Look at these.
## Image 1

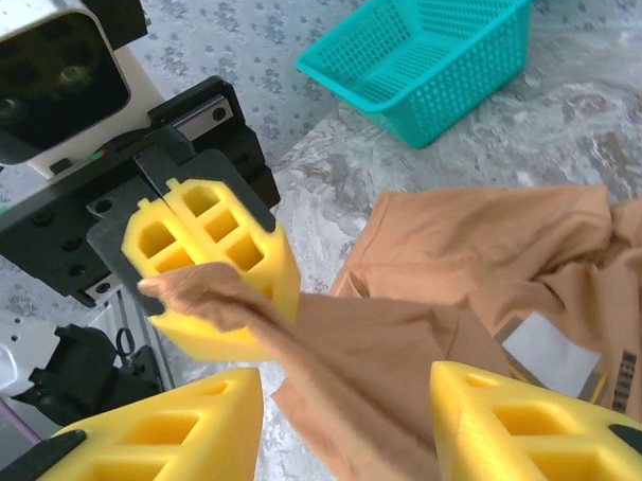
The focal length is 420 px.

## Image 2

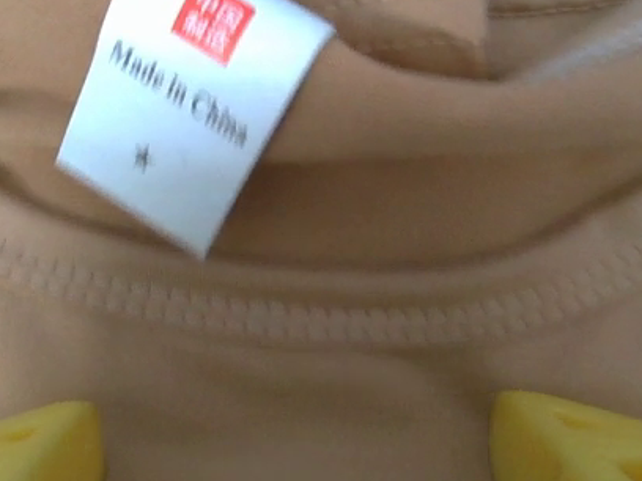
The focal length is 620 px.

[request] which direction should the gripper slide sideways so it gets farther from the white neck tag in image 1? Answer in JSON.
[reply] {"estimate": "left"}
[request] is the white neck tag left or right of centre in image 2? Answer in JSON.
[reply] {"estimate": "left"}
